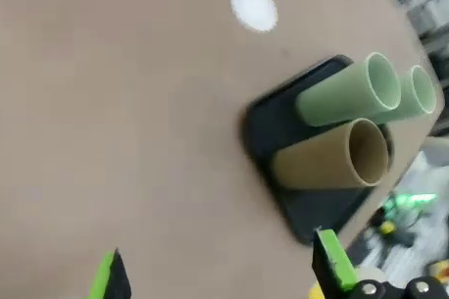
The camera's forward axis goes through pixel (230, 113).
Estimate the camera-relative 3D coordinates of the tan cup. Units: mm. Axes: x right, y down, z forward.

(138, 55, 405)

